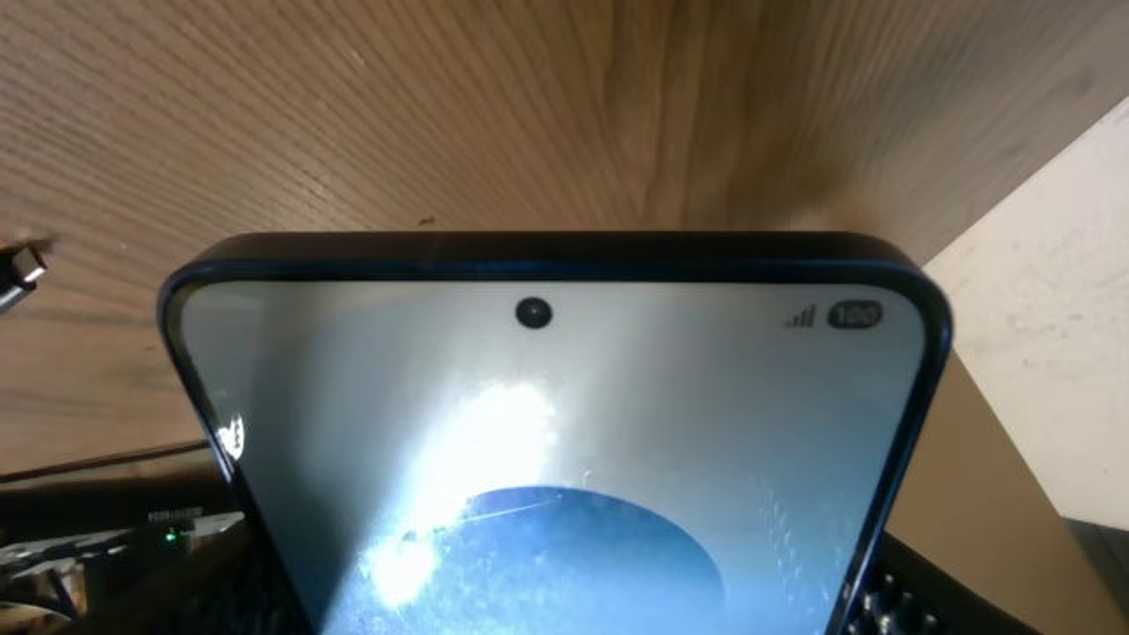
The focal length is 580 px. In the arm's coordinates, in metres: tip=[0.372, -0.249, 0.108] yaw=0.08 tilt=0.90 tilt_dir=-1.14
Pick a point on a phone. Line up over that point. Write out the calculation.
Phone: pixel (561, 433)
Going straight down, the gripper lands at: (357, 4)
Offset right in the picture ~ 0.005 m
Offset up in the picture ~ 0.038 m, ignoring height (the point only appears below the landing spot because of the viewpoint)
Picture right, in the arm's axes = (cos(yaw), sin(yaw)) = (cos(0.08), sin(0.08)) = (0.997, 0.080)
Picture up, in the arm's axes = (-sin(yaw), cos(yaw)) = (-0.080, 0.997)
Move = offset right * picture right + offset up * picture up = 0.005 * (0.997, 0.080) + 0.038 * (-0.080, 0.997) = (0.002, 0.038) m
New position = tip + move = (0.372, -0.249) + (0.002, 0.038) = (0.374, -0.211) m
Length of the move = sqrt(0.002**2 + 0.038**2) = 0.038 m
Lined up before moving (within 0.02 m)? 0.038 >= 0.02, so no
